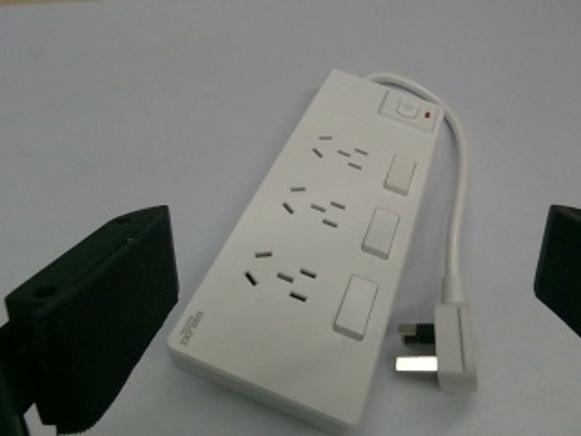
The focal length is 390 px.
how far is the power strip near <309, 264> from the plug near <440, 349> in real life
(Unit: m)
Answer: 0.070
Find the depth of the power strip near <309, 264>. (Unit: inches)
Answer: 7.4
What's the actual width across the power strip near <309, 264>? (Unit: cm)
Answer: 8.4
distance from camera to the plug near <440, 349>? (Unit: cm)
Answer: 16.9
